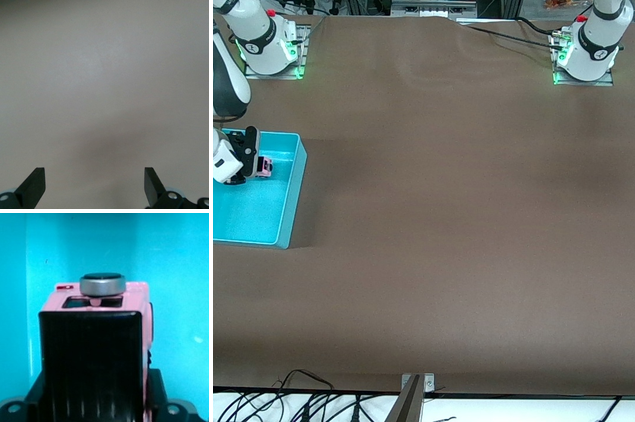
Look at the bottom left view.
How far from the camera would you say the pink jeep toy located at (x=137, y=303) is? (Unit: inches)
4.5 inches from the camera.
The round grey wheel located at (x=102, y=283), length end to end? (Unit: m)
Roughly 0.019 meters.
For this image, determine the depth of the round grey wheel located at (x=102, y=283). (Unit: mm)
Close to 118 millimeters.
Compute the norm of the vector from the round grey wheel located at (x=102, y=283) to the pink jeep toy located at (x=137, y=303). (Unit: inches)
That's roughly 0.6 inches.
